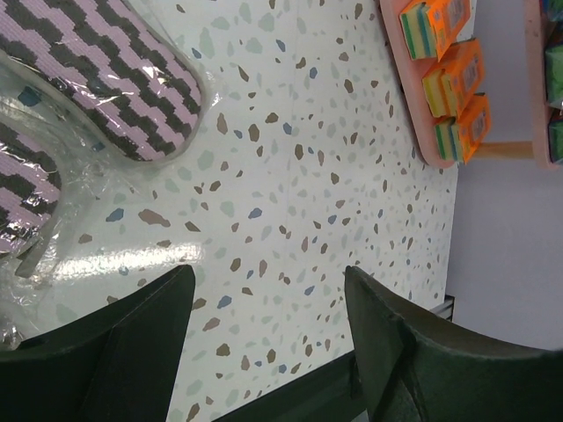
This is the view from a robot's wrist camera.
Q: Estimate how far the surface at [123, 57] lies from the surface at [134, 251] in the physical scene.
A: My estimate is 15.9 centimeters.
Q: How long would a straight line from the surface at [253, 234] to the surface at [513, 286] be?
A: It's about 62.5 centimeters.
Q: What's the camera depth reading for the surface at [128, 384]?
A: The depth is 8.3 centimeters.
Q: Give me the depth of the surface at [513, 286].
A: The surface at [513, 286] sits about 71.8 centimeters away.
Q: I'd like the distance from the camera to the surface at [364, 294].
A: The depth is 11.0 centimeters.
